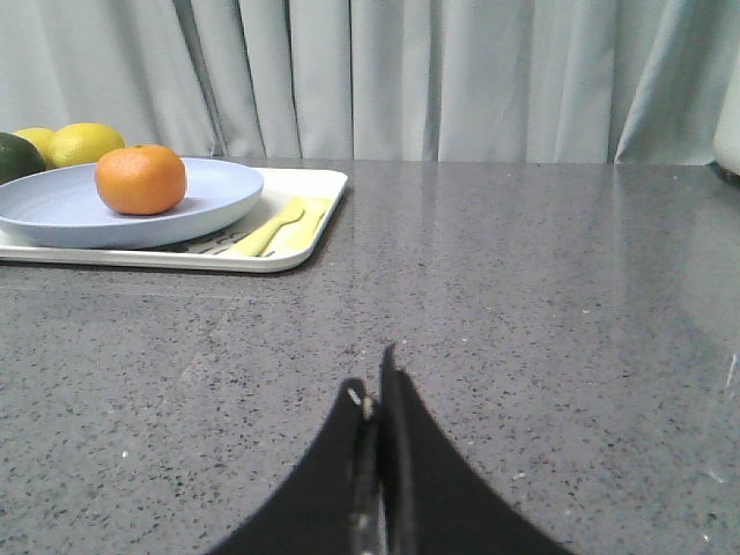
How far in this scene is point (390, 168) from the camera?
2.370ft

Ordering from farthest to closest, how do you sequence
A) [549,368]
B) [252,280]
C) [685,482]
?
[252,280], [549,368], [685,482]

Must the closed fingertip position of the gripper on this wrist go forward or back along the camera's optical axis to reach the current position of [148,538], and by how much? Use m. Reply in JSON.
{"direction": "forward", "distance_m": 0.086}

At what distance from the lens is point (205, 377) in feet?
0.959

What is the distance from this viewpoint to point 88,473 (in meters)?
0.231

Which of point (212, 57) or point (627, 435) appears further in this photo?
point (212, 57)

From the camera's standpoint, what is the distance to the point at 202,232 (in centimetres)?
44.7

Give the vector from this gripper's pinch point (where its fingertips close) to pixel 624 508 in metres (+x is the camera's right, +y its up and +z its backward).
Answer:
(0.094, -0.060, -0.099)

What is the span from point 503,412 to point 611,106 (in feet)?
1.871

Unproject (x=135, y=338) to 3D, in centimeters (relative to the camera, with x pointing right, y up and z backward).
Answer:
(-13.2, -4.3, -32.9)

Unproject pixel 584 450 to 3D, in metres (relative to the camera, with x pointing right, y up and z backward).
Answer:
(0.093, -0.079, -0.244)

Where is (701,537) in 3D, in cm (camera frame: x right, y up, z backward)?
(11.9, -9.7, -20.3)

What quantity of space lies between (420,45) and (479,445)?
57.2 centimetres

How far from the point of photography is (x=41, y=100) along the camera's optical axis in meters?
0.767

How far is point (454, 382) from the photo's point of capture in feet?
0.949

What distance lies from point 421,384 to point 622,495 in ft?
0.331

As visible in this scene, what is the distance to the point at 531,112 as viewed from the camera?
72.8 centimetres

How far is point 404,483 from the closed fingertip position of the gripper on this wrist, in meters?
0.041

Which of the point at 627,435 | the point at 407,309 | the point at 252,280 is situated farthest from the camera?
the point at 252,280

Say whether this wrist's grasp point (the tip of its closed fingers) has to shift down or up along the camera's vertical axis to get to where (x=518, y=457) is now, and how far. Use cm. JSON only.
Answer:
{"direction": "down", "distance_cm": 4.9}

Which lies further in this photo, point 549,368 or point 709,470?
point 549,368

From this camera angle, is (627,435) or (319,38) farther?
(319,38)

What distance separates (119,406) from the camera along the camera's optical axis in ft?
0.889

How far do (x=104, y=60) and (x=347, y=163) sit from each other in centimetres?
33.7

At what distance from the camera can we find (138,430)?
25.4 cm

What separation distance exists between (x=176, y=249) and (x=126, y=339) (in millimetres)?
132

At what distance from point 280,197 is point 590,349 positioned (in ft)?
1.183
